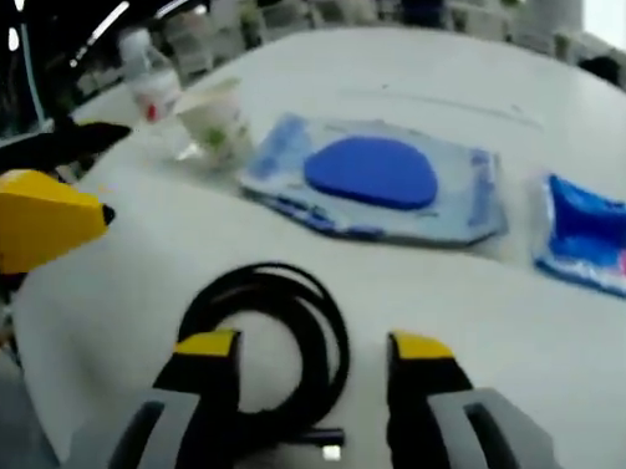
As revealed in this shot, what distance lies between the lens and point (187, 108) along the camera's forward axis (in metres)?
0.227

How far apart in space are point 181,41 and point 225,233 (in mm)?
3052

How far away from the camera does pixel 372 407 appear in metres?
0.113

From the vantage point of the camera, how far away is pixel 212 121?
0.690 ft

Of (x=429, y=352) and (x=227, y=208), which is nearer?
(x=429, y=352)

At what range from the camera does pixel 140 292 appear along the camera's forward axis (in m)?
0.184

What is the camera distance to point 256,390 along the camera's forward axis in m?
0.128

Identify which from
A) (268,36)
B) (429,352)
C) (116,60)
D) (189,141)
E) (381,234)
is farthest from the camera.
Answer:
(116,60)

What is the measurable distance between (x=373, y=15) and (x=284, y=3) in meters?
1.013

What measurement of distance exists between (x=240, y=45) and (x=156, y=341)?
337.6 centimetres

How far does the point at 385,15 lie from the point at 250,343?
346.6 cm

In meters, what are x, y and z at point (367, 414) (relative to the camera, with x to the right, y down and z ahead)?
(0.028, 0.093, 0.111)

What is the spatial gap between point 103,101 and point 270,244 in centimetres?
201.4

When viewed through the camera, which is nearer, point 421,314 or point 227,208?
point 421,314

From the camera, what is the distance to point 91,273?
21.1cm

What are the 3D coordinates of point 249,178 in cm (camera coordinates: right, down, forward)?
(-5.4, -4.8, 22.0)

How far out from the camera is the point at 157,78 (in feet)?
0.714

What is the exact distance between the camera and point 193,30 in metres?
1.920

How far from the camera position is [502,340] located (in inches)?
4.53

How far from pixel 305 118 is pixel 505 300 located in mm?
241

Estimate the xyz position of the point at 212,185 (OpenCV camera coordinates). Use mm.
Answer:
(-102, -48, 251)

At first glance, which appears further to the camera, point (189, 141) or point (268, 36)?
point (268, 36)

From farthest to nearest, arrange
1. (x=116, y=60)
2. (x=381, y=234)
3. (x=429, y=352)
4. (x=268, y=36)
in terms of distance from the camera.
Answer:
(x=116, y=60), (x=268, y=36), (x=381, y=234), (x=429, y=352)
